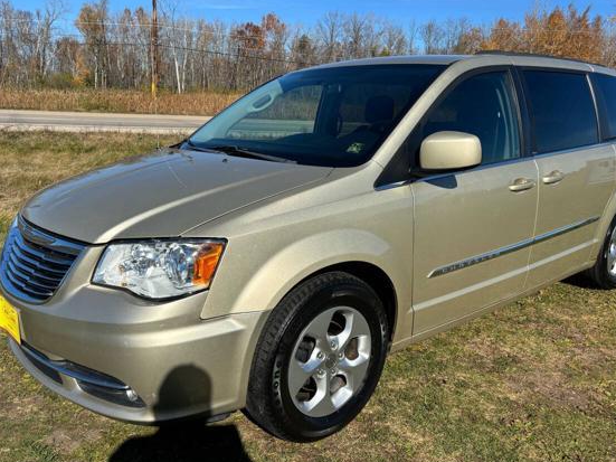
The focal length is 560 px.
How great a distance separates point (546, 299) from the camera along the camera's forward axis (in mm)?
4654

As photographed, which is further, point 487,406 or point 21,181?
point 21,181

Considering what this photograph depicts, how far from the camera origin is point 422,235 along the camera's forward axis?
114 inches

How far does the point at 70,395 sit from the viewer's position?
7.97 ft

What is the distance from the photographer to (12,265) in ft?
8.97

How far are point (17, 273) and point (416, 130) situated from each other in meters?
2.07

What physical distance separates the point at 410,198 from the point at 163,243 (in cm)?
125

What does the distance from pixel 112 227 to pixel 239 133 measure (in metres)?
1.45

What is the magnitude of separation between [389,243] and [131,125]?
54.0 ft

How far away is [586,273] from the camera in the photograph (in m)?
4.67

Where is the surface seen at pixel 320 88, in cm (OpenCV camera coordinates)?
(8, -95, 376)

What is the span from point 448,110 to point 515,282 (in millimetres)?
1252

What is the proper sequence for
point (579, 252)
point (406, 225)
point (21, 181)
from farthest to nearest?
1. point (21, 181)
2. point (579, 252)
3. point (406, 225)

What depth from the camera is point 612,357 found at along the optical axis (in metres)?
3.64

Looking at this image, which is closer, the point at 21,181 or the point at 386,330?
the point at 386,330

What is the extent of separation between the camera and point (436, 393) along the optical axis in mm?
3160

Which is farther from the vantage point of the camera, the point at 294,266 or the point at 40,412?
the point at 40,412

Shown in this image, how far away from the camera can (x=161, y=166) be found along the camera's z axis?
3160mm

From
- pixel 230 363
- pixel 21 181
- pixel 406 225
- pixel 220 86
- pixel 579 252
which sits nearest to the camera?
pixel 230 363

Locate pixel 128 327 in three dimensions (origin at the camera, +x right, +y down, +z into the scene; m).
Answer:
(-0.69, 0.37, 2.18)

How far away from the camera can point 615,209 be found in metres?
4.44

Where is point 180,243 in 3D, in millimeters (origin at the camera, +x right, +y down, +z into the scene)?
(-506, 49, 2255)

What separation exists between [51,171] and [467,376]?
7696 mm
